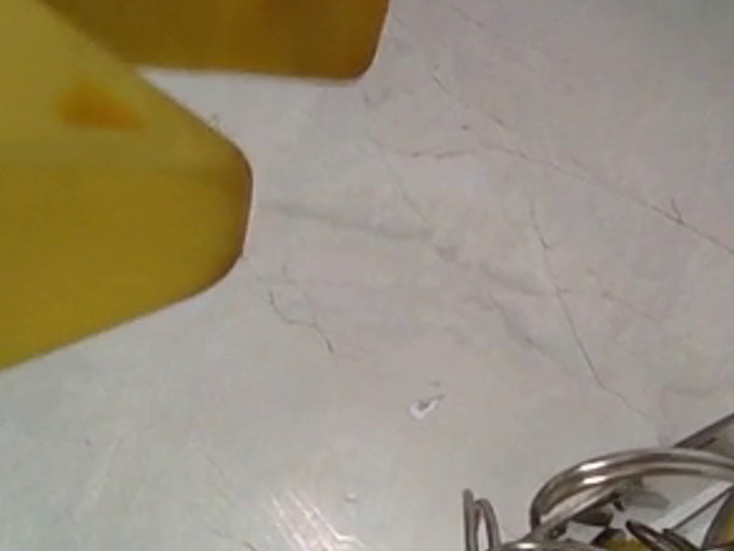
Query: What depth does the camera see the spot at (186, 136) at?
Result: 8.1 centimeters
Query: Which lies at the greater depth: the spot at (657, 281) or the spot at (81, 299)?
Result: The spot at (657, 281)
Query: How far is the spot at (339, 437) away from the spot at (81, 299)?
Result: 22.8 centimeters
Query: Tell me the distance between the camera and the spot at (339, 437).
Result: 30.5 centimeters
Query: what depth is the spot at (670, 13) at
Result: 28.8 centimeters
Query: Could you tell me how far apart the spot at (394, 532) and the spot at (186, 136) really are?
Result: 22.5 centimeters
